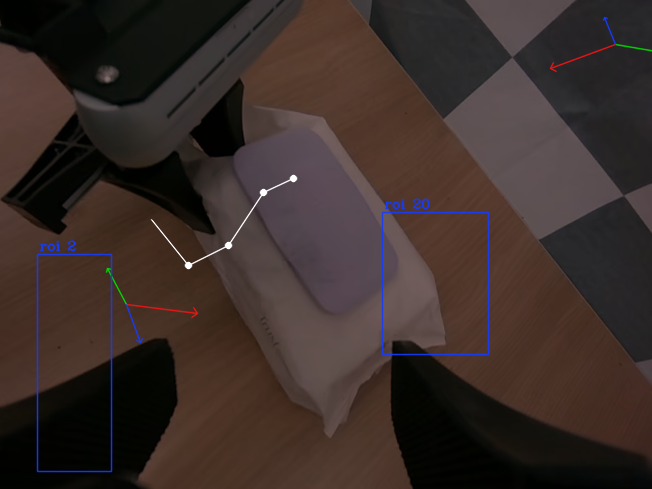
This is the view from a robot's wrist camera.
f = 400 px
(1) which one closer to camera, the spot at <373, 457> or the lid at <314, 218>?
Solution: The lid at <314, 218>.
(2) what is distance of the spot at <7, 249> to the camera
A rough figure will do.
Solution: 241 mm.
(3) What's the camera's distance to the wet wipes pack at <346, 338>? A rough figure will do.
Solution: 223 mm.
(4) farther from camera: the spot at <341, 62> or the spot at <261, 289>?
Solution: The spot at <341, 62>.
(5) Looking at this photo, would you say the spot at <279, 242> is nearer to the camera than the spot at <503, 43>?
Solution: Yes.
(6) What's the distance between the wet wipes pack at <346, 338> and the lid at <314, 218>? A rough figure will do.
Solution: 70 mm.
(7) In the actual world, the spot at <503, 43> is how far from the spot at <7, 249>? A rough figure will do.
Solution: 408 mm.
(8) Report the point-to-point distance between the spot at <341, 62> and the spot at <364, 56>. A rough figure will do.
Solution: 29 mm.
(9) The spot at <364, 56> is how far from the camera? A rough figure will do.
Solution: 387 mm.
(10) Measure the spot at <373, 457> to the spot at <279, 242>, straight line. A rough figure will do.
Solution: 172 mm.
